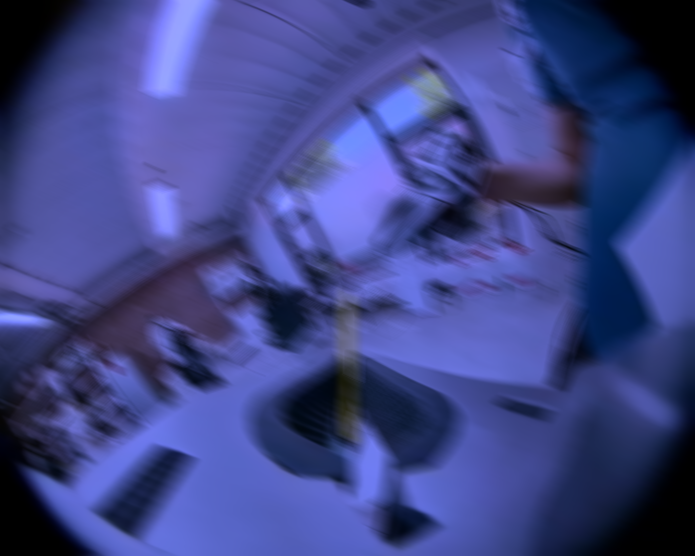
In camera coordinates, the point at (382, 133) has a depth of 1.73 m.
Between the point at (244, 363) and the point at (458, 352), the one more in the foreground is the point at (458, 352).
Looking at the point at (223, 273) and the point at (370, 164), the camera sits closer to the point at (370, 164).
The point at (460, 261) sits 1.63 m from the camera.
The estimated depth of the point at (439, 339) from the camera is 1.52 m.
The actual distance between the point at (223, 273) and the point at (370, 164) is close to 3.90 m.
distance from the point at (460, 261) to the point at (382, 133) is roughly 1.91 m
